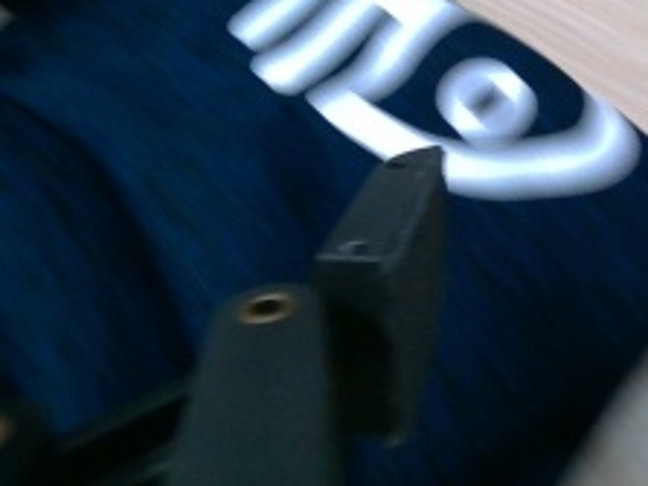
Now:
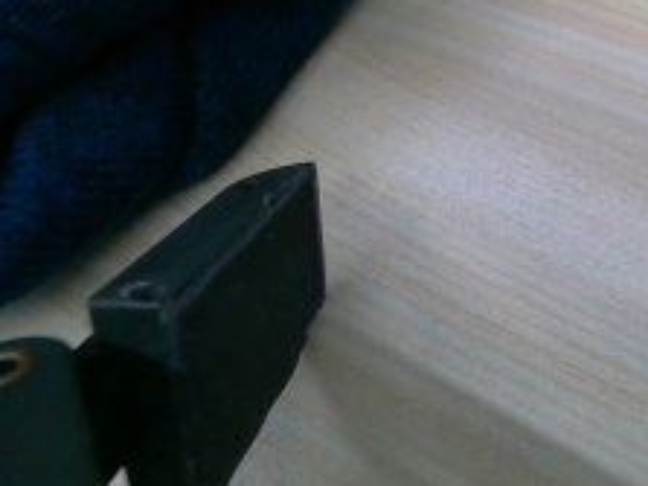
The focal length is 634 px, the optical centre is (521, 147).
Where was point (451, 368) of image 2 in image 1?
out of view
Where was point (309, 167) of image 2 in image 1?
on the gripper
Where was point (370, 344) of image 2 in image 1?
out of view
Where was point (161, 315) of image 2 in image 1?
on the gripper
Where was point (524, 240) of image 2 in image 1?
out of view
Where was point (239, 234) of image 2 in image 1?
on the gripper
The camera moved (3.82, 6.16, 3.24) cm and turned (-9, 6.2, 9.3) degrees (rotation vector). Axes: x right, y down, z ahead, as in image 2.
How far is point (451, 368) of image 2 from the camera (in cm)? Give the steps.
Same point in image 1: out of view, so can't triangulate
Depth ≈ 9.9 cm
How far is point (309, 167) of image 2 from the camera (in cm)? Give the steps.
Same point in image 1: it moves with the camera, so can't triangulate
Depth ≈ 8.0 cm
